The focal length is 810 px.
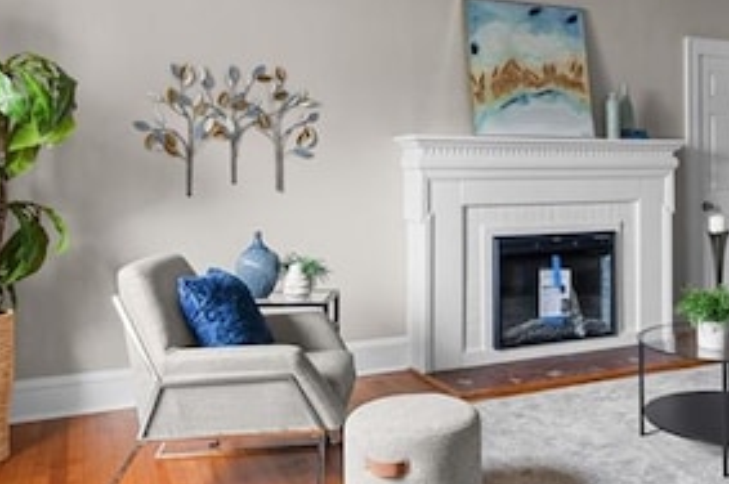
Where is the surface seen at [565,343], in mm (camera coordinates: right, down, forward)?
(1286, 645, 5003)

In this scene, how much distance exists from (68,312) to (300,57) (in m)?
1.76

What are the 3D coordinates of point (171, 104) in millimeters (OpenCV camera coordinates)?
(-960, -714, 4329)

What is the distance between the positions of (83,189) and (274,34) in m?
1.26

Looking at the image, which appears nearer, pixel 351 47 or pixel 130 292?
pixel 130 292

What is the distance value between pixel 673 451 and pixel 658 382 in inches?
44.2

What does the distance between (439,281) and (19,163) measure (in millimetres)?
2220

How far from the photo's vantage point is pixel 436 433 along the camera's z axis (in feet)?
8.19

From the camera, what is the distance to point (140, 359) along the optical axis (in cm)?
299

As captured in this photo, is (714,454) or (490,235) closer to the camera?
(714,454)

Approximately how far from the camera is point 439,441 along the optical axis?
249 cm

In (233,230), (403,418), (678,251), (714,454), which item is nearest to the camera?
(403,418)

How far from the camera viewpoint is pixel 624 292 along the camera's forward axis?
514cm

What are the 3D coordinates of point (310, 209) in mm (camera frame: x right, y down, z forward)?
(-276, -184, 4600)

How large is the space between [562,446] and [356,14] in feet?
8.84

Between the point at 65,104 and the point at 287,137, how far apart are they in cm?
125

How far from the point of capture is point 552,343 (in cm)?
499

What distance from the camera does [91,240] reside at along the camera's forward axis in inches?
167

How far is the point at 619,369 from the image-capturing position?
14.7 ft

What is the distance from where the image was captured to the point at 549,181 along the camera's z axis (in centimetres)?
490

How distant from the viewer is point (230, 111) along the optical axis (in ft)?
14.5

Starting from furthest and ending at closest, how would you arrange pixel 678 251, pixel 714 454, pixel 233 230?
pixel 678 251, pixel 233 230, pixel 714 454
